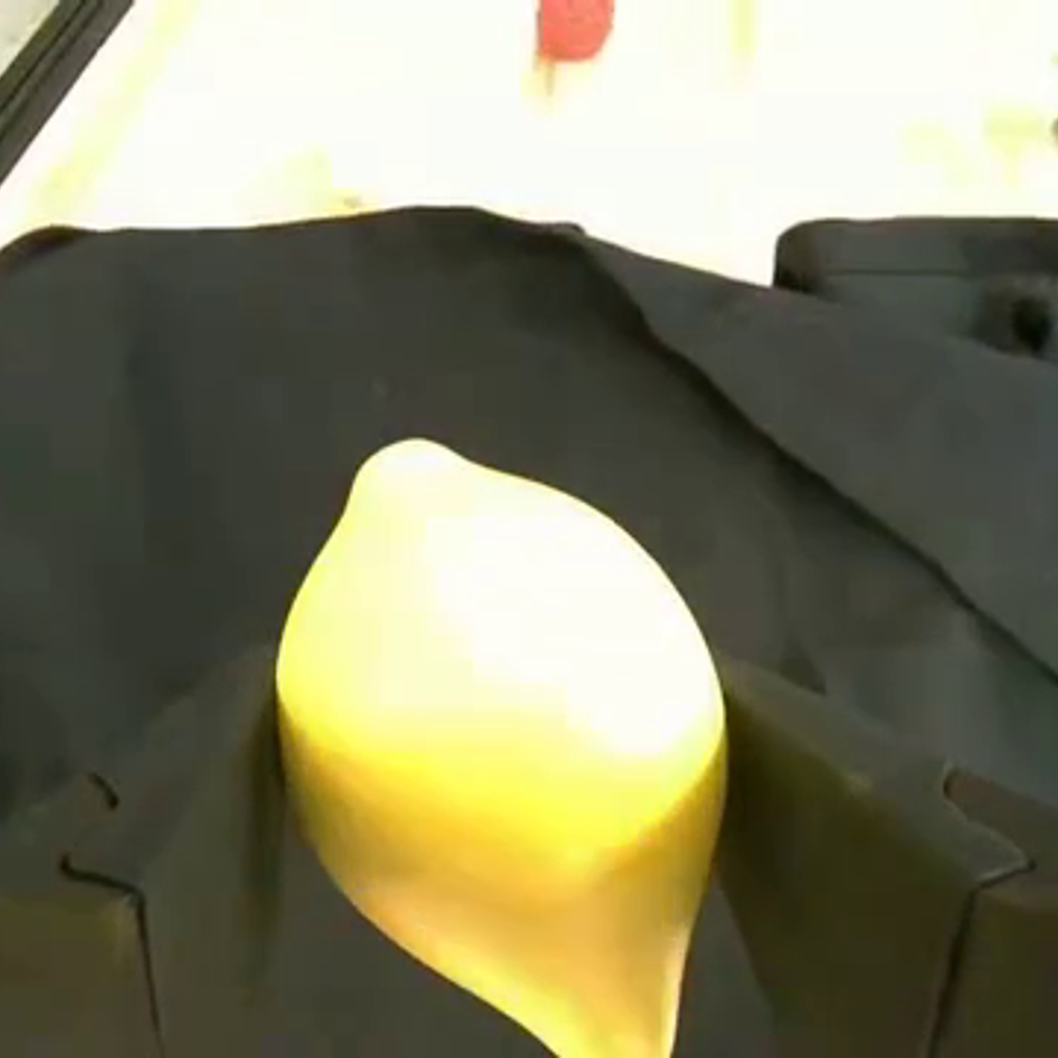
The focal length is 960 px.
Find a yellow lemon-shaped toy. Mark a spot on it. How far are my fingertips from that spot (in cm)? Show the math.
Where the fingertips would meet: at (512, 688), depth ≈ 10.9 cm
Yellow lemon-shaped toy: at (498, 721), depth ≈ 8.0 cm
Ahead = object depth - fingertip depth = 8.0 - 10.9 = -2.9 cm
Right of the fingertips ≈ -0.4 cm
Down from the fingertips ≈ -0.2 cm
Straight-line distance = √(ahead² + right² + down²) = √((-2.9)² + (-0.4)² + (-0.2)²) = 2.9 cm
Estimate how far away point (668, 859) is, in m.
0.084
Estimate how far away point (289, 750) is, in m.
0.090
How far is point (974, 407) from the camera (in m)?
0.189
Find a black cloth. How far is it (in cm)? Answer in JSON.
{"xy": [16, 504], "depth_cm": 16.9}
